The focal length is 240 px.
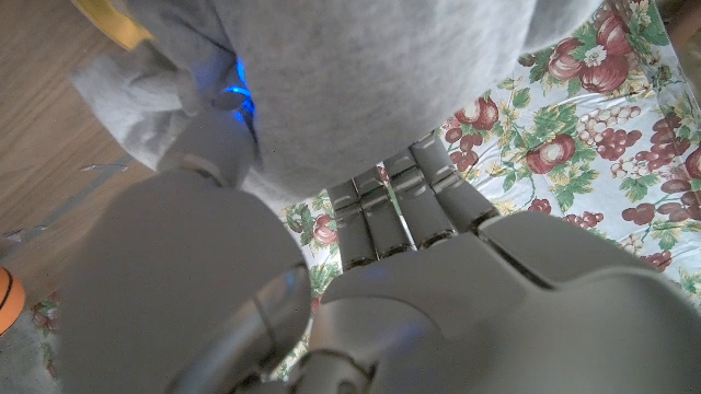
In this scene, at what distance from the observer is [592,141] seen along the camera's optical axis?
1.673 feet

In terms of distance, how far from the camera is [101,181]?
33.7cm

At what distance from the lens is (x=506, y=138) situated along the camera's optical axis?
1.723 ft

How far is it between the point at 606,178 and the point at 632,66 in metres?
0.199

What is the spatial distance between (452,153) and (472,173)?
59 millimetres

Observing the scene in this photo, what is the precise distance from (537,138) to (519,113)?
2.50 inches

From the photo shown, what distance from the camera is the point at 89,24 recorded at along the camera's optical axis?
0.168 m

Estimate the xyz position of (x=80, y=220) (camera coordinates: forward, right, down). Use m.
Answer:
(0.401, -0.448, 0.018)

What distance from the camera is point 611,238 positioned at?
531 mm

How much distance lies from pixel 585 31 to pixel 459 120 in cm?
26.6

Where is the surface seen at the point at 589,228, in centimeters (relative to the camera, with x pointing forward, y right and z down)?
(53.6, 52.7, 3.9)

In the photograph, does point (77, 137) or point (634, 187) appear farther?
point (634, 187)

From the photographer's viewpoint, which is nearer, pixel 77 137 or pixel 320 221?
pixel 77 137

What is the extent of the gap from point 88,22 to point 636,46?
795 mm

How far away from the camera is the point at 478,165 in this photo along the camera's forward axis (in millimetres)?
529

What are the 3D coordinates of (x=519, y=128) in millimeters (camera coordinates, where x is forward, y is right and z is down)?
(522, 363, -159)

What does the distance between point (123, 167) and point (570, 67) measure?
80.1 centimetres

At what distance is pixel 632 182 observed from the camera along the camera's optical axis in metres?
0.510

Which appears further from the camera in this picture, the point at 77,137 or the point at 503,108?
the point at 503,108

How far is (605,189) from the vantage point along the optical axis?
521 mm

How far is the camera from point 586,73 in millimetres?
486
